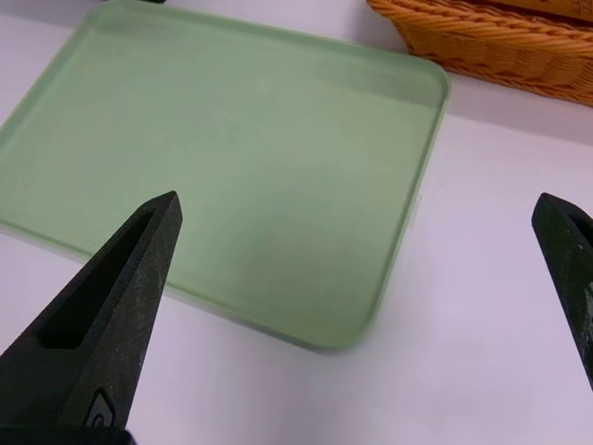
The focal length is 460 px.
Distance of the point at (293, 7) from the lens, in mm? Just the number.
477
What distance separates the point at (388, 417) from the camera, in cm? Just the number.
30.1
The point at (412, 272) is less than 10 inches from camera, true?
no
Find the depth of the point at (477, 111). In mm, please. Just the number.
394
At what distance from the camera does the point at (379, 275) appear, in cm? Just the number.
34.2
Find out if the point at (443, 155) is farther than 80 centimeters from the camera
no
